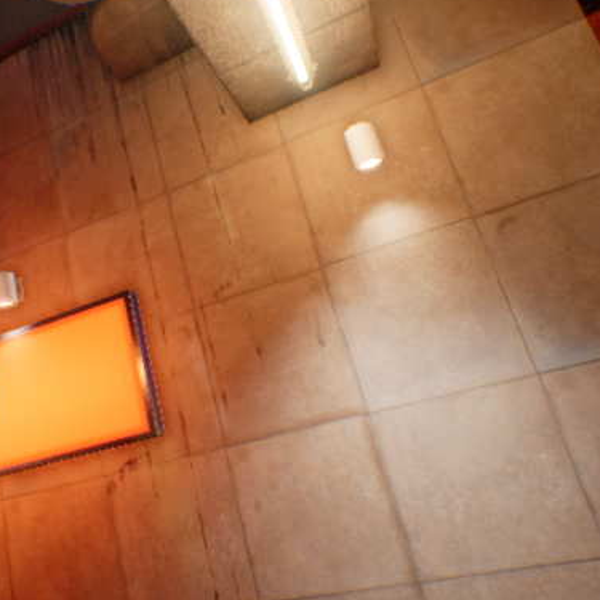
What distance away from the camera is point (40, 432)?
18.5 ft

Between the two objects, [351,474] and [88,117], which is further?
[88,117]

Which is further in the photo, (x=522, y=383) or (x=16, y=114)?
(x=16, y=114)

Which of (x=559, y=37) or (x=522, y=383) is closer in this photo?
(x=522, y=383)

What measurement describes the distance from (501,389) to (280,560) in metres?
2.63

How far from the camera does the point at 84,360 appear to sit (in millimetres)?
5652

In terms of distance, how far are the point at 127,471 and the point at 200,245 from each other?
2.67 metres

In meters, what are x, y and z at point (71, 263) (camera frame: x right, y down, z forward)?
(-2.92, -0.46, 6.10)

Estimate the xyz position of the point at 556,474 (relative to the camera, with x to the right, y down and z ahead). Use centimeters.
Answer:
(208, 146, 478)

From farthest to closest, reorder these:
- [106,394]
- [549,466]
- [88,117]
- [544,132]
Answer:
[88,117] → [106,394] → [544,132] → [549,466]

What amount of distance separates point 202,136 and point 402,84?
7.45 ft

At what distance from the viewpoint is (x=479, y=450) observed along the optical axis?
4.91 metres

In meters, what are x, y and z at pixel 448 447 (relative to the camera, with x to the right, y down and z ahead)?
(1.28, 1.32, 4.96)

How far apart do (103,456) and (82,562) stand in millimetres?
1171

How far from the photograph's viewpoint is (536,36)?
5.31 m

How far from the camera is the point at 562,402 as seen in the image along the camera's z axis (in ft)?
15.9

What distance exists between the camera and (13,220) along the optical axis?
639 centimetres

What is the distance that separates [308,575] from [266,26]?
5.06 meters

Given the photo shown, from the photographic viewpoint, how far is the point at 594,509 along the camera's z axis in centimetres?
469

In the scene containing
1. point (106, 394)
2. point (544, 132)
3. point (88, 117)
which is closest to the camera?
point (544, 132)

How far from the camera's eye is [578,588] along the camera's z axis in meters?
4.64

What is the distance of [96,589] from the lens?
545 cm

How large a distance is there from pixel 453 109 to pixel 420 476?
355 centimetres
